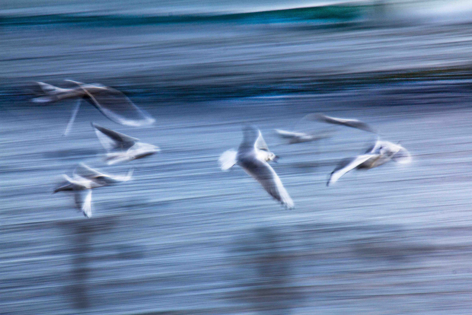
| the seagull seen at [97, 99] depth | 3.35m. |
